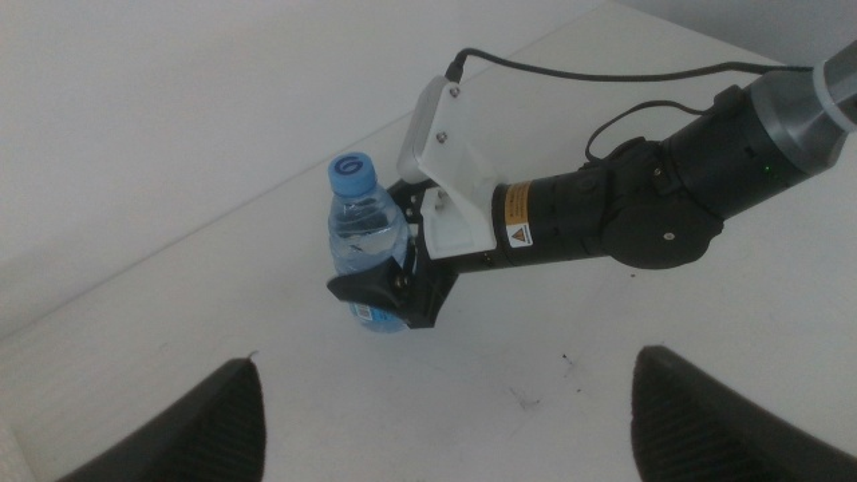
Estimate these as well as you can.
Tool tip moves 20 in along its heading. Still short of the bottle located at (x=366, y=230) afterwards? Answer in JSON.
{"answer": false}
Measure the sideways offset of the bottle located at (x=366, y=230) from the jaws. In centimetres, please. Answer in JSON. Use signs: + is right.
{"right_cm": -4.7}
